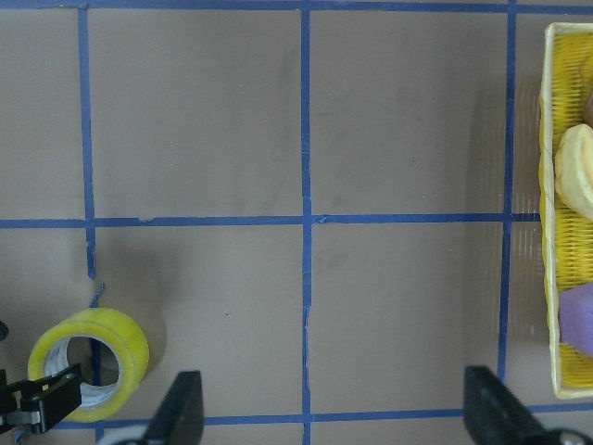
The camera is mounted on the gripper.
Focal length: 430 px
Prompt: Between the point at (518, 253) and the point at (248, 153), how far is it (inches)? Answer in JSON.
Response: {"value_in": 13.3}

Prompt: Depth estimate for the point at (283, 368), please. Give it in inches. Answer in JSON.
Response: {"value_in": 20.0}

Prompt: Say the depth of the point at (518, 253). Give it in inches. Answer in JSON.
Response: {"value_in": 20.1}

